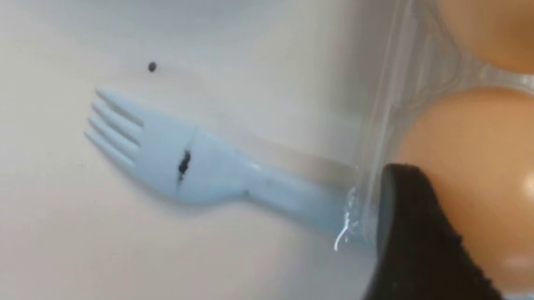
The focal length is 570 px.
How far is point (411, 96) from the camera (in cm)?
16.5
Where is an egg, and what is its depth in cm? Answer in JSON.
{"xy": [509, 166], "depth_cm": 11.2}
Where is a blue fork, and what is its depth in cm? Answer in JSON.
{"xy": [185, 163], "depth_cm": 17.8}
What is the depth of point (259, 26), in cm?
17.5
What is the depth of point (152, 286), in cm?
20.6
